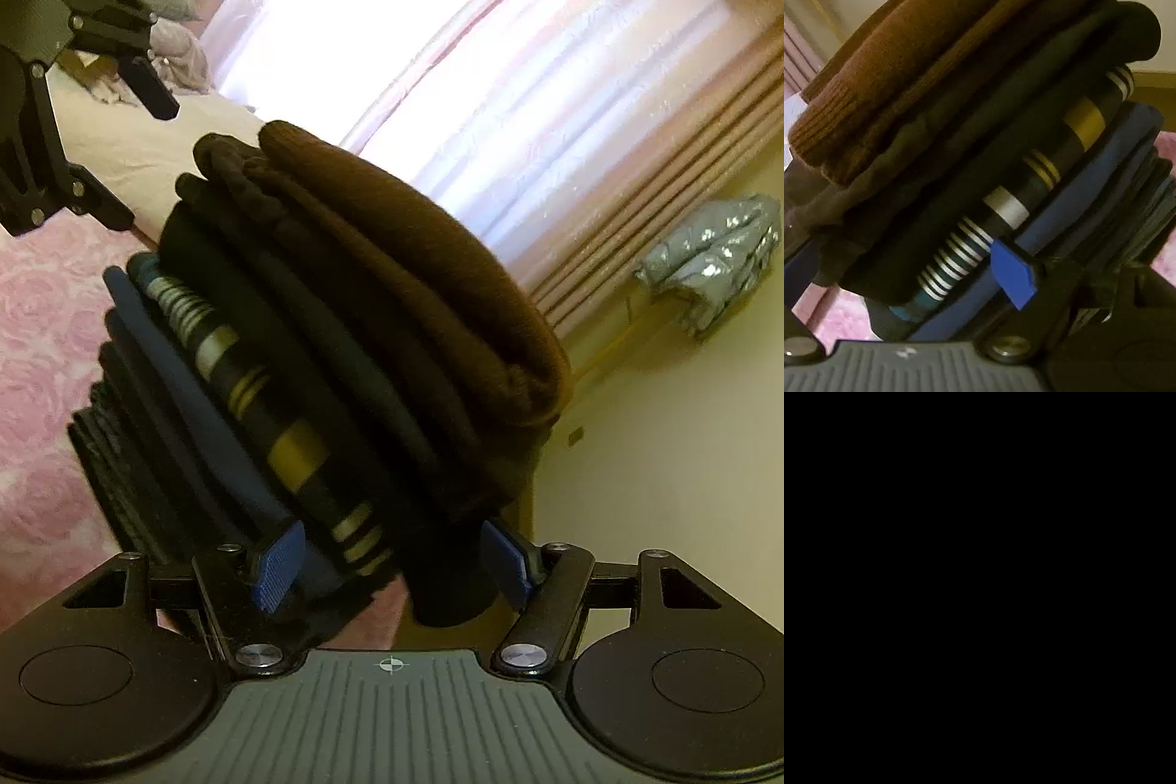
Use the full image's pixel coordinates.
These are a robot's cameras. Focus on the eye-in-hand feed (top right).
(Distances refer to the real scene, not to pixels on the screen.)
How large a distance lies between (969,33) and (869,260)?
167 mm

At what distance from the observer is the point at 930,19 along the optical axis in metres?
0.19

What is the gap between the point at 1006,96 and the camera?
22.9cm

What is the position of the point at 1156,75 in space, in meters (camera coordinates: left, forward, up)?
(-0.826, 1.441, 0.513)

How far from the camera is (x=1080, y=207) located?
31.3 centimetres

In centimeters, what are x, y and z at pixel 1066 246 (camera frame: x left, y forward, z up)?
(-8.3, 33.5, -4.8)

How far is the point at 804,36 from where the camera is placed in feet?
3.90

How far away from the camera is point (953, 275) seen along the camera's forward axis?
0.872 feet

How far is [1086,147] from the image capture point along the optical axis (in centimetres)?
30.1

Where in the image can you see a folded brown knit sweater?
[936,37]

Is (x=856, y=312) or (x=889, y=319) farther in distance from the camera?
(x=856, y=312)

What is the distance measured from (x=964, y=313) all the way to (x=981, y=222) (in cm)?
8.3

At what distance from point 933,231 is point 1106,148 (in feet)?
0.58

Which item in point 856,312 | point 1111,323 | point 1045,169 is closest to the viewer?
point 1111,323

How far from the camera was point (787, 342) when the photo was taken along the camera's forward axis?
58 mm

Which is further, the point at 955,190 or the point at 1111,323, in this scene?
the point at 955,190

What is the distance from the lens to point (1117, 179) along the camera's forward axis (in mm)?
341

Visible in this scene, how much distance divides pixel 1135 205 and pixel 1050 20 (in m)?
0.25
